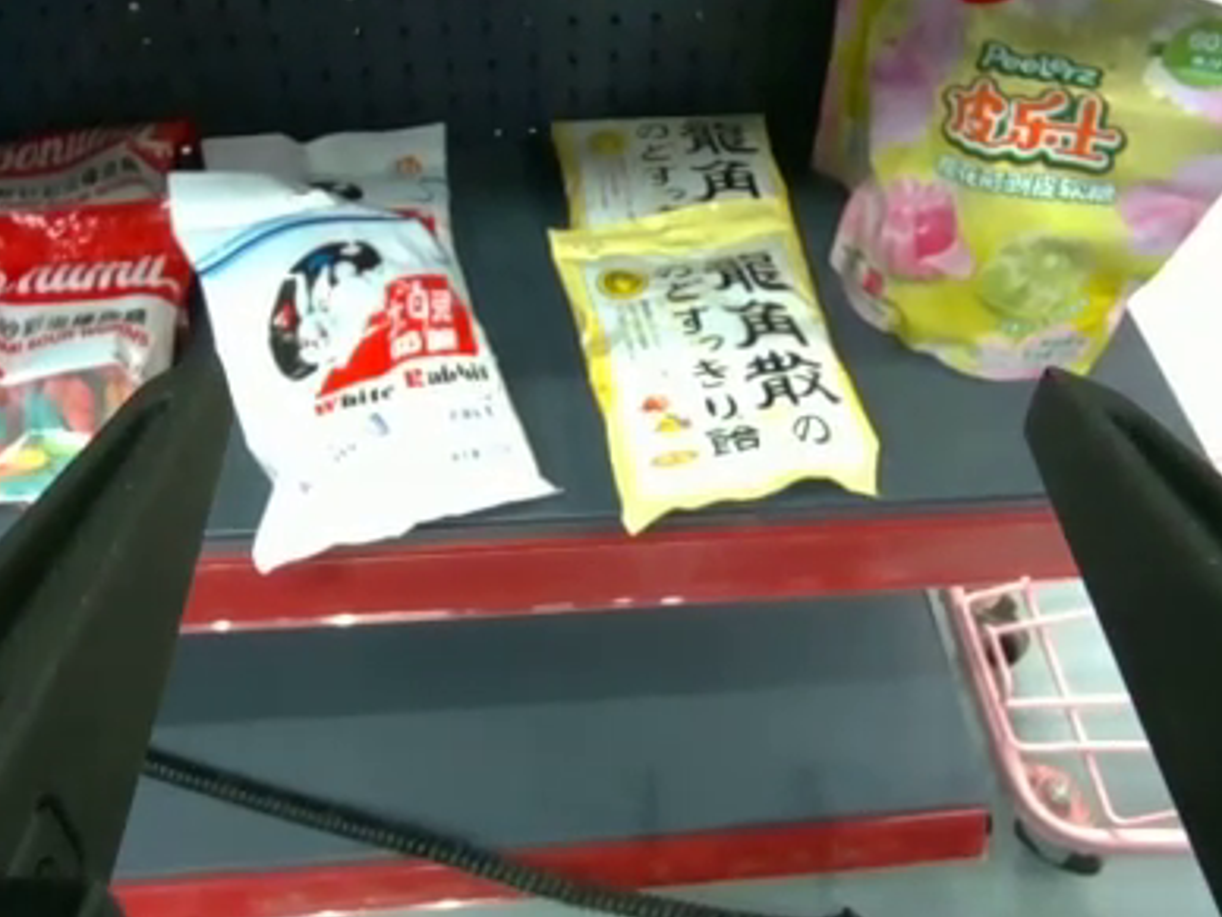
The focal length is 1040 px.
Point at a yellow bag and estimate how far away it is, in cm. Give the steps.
Pixel: (725, 392)
Edge pixels: (596, 393), (825, 333)
Apparent size = √((825 - 596)² + (393 - 333)²) = 237 px
Actual size ≈ 11.8 cm
Distance from the camera = focal length × actual size / apparent size = 1040 × 11.8 / 237 = 51.8 cm
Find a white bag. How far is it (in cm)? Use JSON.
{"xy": [388, 445], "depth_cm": 44.1}
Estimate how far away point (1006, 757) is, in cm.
75.3
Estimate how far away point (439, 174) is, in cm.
58.8
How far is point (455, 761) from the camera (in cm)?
75.4
